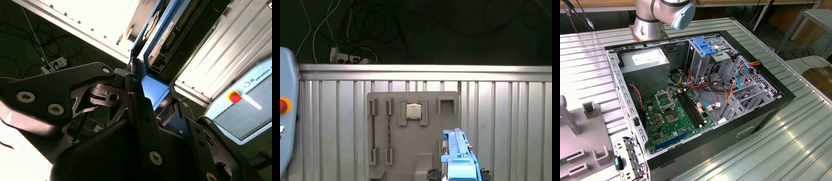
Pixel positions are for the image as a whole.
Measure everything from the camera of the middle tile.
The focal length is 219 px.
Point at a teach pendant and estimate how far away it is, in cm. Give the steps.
Position in the image: (280, 123)
Edge pixels: (284, 47), (284, 174)
Span in the image = 174 - 47 = 127 px
Actual span ≈ 27.3 cm
Distance = focal length * actual span / span in the image = 219 * 27.3 / 127 = 47.1 cm
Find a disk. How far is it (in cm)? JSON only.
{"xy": [459, 153], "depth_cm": 16.7}
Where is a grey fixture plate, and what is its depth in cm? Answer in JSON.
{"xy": [395, 144], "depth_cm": 49.1}
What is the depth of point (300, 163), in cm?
49.7
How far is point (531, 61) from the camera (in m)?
1.336
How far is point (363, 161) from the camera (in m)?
0.501
